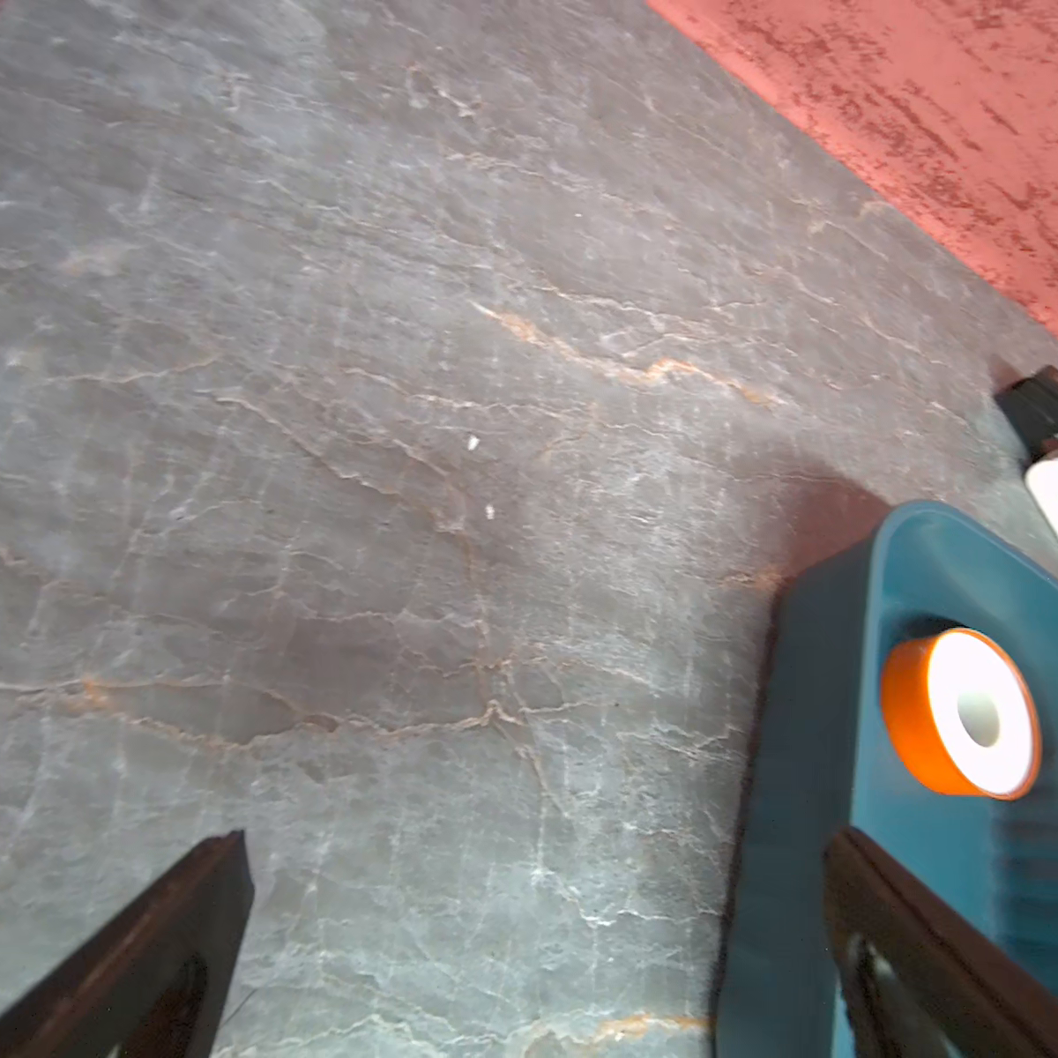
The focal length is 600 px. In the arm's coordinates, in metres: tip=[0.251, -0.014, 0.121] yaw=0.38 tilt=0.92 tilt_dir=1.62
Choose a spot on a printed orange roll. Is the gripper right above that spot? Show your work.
Printed orange roll: at (951, 689)
Spot straight below the gripper: (394, 821)
Error right in the image ~ 0.244 m
Error up in the image ~ 0.047 m
Image right, in the arm's axes = (cos(yaw), sin(yaw)) = (cos(0.38), sin(0.38)) = (0.929, 0.371)
Image up, in the arm's axes = (-sin(yaw), cos(yaw)) = (-0.371, 0.929)
Move = error right * image right + error up * image up = 0.244 * (0.929, 0.371) + 0.047 * (-0.371, 0.929) = (0.209, 0.134) m
New position = tip + move = (0.251, -0.014) + (0.209, 0.134) = (0.460, 0.120) m
Distance to move = sqrt(0.209**2 + 0.134**2) = 0.248 m
Lined up (within 0.02 m)? 0.248 >= 0.02, so no
